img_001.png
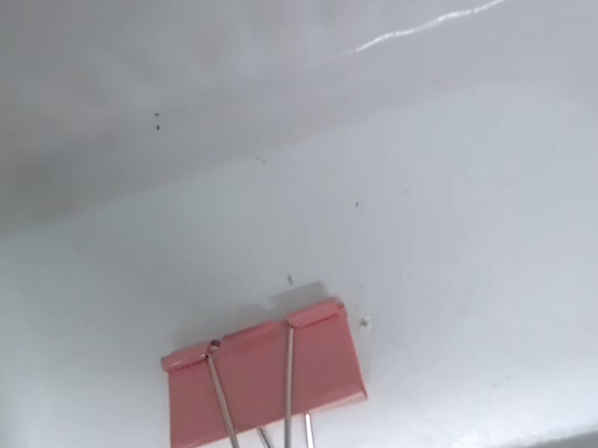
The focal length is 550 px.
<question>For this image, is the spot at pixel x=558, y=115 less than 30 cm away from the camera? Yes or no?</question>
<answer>Yes</answer>
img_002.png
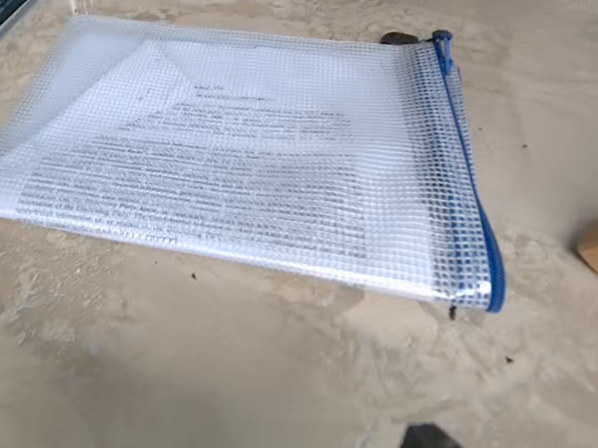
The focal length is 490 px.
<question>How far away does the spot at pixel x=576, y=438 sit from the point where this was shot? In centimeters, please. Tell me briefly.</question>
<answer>Approximately 19 cm.</answer>
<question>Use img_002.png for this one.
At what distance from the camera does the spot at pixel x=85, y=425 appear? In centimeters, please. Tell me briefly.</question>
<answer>About 16 cm.</answer>
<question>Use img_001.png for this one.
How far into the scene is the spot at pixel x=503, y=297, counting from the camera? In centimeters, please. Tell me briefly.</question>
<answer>Roughly 14 cm from the viewpoint.</answer>
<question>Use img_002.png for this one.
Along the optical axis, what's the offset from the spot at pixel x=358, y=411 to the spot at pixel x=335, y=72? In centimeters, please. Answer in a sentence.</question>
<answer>The spot at pixel x=335, y=72 sits 9 cm further back.</answer>
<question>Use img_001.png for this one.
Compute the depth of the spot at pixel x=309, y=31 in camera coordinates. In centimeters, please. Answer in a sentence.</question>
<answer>The spot at pixel x=309, y=31 sits about 14 cm away.</answer>
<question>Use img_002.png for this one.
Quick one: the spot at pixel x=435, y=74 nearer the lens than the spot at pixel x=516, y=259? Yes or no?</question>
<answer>No</answer>
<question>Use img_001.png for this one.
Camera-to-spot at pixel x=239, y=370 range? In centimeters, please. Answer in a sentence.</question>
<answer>I'd say 14 cm.</answer>
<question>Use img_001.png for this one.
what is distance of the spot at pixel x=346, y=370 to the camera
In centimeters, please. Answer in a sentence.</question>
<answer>That's 14 cm.</answer>
